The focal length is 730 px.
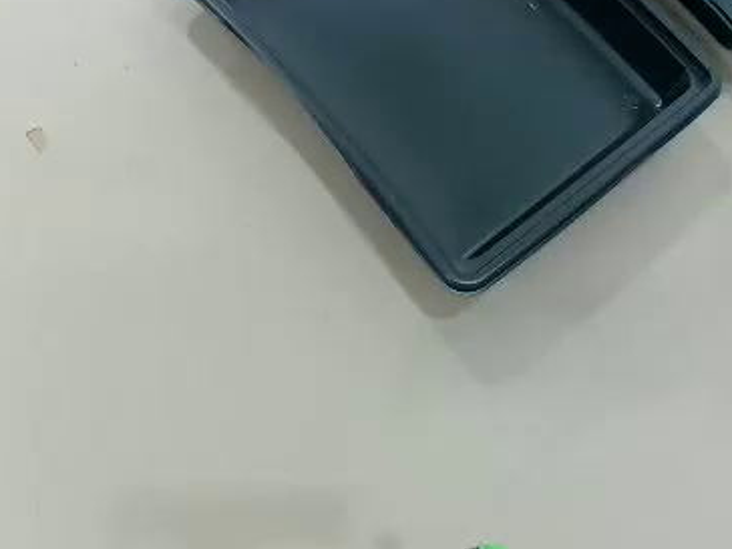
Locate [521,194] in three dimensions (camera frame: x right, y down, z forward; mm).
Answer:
(59, -31, 270)

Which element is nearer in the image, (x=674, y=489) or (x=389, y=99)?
(x=674, y=489)

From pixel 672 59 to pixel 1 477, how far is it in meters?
0.304

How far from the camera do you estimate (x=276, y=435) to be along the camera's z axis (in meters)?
0.246

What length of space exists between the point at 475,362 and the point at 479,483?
42mm

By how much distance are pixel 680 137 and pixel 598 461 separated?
13.7cm

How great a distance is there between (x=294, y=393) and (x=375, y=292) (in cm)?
4.6

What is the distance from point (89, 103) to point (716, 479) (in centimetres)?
28.7

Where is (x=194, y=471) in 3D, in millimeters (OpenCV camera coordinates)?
(-60, 68, 242)

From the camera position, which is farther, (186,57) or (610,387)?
(186,57)

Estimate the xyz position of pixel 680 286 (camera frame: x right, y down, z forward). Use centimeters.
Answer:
(12.2, 0.2, 26.4)

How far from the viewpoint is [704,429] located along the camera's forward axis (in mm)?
250

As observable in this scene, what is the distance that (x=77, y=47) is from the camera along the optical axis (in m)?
0.287

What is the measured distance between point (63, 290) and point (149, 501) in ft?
0.284

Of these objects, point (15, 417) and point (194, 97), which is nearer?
point (15, 417)

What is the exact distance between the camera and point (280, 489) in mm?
241

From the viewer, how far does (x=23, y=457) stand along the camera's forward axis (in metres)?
0.241

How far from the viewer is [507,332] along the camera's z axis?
258mm

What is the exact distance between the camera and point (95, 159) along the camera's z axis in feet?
0.894

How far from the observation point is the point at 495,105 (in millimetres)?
280

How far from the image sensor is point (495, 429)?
0.815 ft
